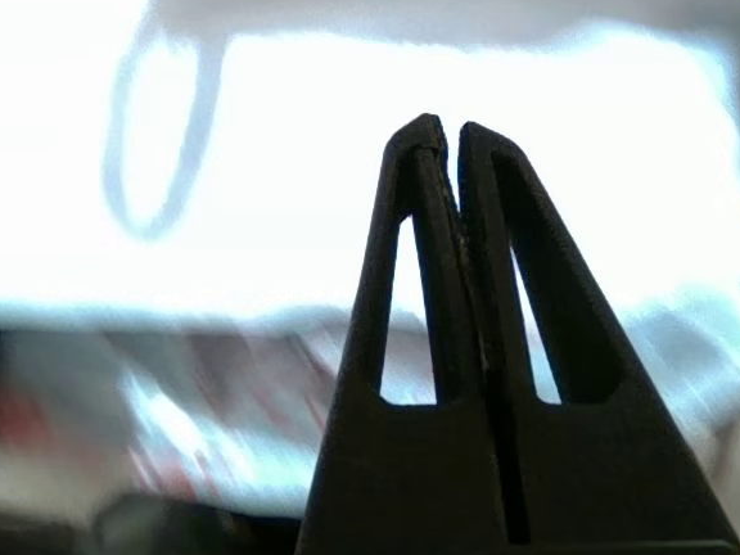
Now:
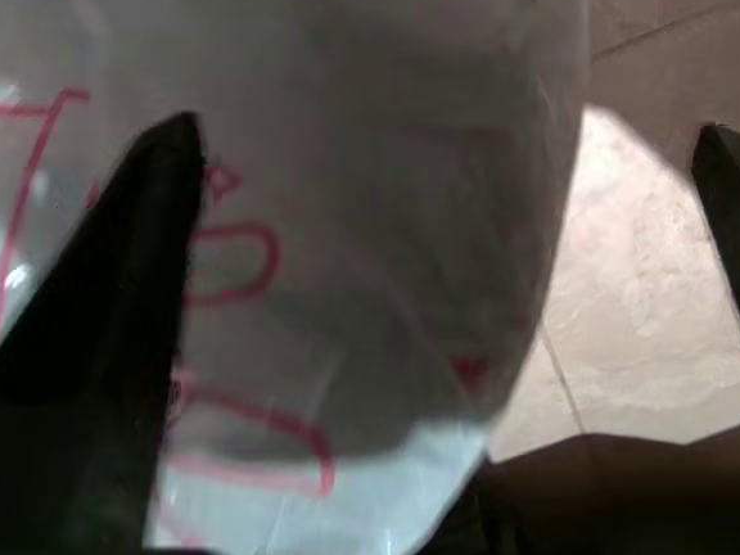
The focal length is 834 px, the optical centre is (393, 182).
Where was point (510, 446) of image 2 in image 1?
hidden
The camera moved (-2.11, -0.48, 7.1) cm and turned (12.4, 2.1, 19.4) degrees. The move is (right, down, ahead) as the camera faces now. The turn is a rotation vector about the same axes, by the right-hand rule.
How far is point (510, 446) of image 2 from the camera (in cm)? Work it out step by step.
Same point in image 1: hidden, so can't triangulate
Depth by eye ≈ 57.4 cm
